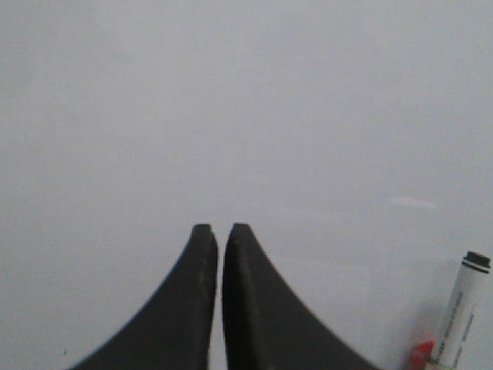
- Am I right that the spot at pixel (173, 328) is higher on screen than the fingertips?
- No.
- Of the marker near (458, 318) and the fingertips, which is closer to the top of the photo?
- The fingertips are closer to the top edge than the marker near (458, 318).
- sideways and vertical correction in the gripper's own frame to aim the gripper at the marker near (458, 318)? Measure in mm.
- You'd move 140 millimetres to the right and 131 millimetres down.
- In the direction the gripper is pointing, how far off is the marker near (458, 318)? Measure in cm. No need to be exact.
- Something like 12 centimetres.
